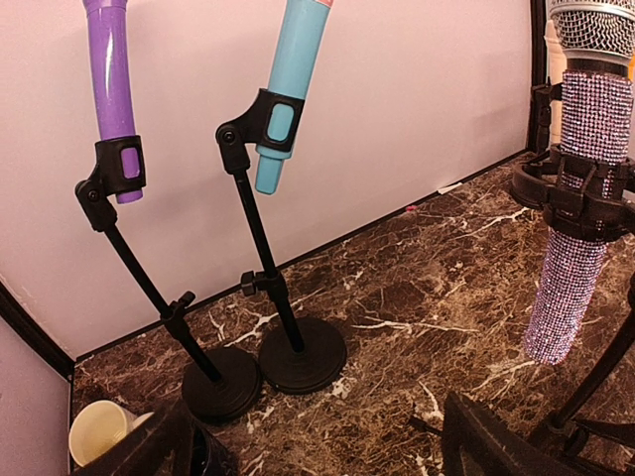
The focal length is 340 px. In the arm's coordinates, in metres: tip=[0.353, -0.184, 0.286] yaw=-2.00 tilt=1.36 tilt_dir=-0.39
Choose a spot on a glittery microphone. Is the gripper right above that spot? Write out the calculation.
Glittery microphone: at (570, 287)
Going straight down, the gripper lands: below the image
Gap right in the image ≈ 0.146 m
Gap up in the image ≈ 0.071 m
Image right, in the arm's axes = (cos(yaw), sin(yaw)) = (cos(-2.00), sin(-2.00)) = (-0.416, -0.909)
Image up, in the arm's axes = (-sin(yaw), cos(yaw)) = (0.909, -0.416)
Move = gap right × image right + gap up × image up = 0.146 × (-0.416, -0.909) + 0.071 × (0.909, -0.416) = (0.004, -0.162) m
Target = tip + move = (0.353, -0.184) + (0.004, -0.162) = (0.357, -0.346) m
Length of the move = √(0.004² + (-0.162)²) = 0.162 m
Lined up (within 0.02 m)? 0.162 ≥ 0.02, so no
